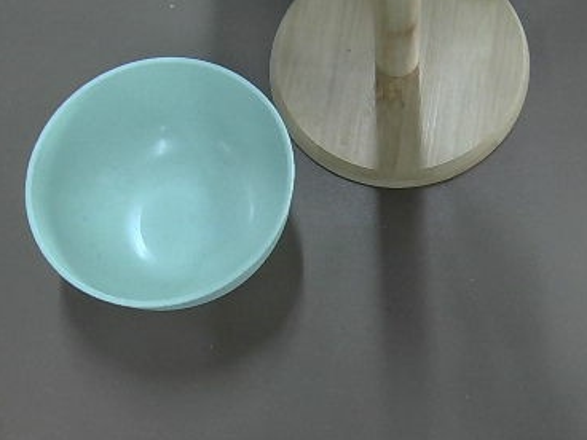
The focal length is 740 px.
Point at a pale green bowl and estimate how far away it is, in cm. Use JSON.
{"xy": [161, 179], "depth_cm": 41.6}
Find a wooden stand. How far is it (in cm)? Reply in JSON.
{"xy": [399, 70], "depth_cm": 41.6}
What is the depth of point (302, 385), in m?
0.395
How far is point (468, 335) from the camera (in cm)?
39.6
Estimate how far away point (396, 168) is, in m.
0.412
